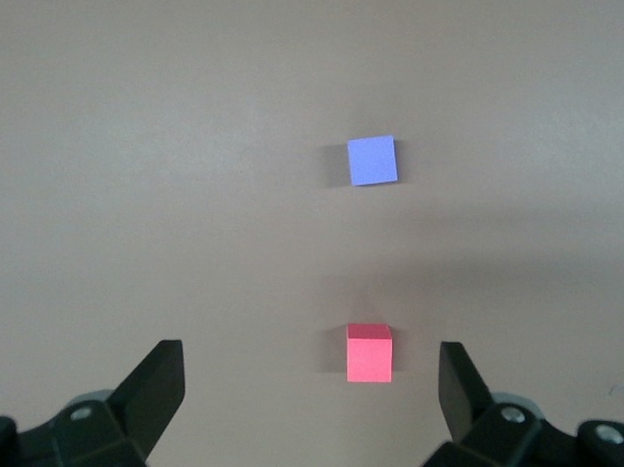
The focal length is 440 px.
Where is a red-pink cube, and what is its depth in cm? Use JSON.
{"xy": [369, 338], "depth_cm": 60.0}
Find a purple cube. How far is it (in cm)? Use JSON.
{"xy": [373, 165], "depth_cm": 57.9}
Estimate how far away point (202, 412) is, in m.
0.67
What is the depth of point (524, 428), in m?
0.10
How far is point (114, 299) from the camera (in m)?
0.65
